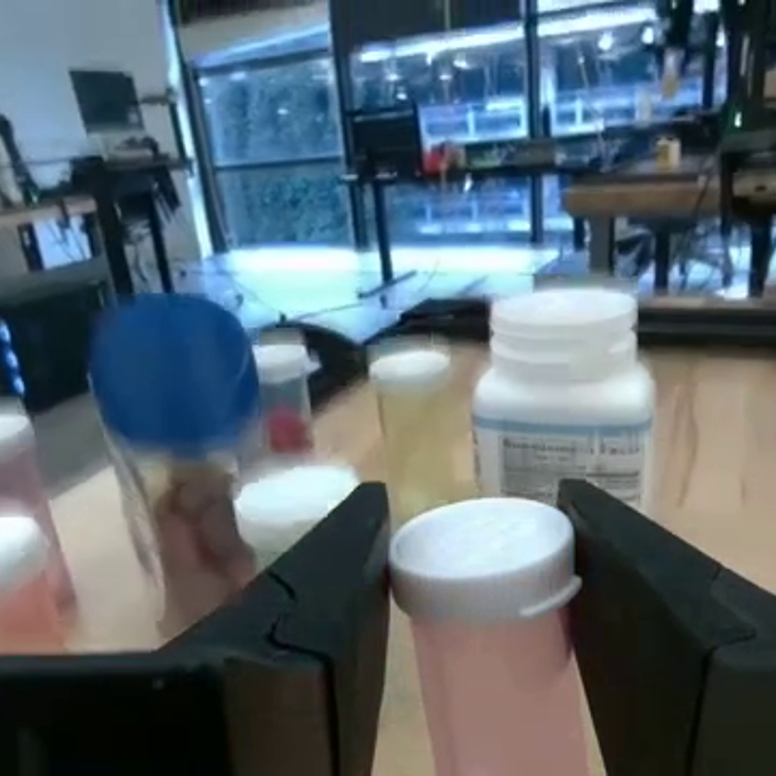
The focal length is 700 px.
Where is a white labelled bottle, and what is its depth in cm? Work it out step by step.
Location: (565, 399)
Endpoints: (475, 388), (654, 397)
Span in pixels = sqrt((654 - 475)**2 + (397 - 388)**2) = 179 px
Physical span ~ 4.8 cm
Depth = focal length * physical span / span in pixels = 700 * 4.8 / 179 = 18.8 cm
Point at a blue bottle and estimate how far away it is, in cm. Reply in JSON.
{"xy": [173, 378], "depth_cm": 16.1}
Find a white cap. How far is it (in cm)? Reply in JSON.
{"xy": [486, 565], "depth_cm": 9.4}
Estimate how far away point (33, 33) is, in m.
3.676
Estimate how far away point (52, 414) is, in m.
2.939
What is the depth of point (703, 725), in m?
0.062
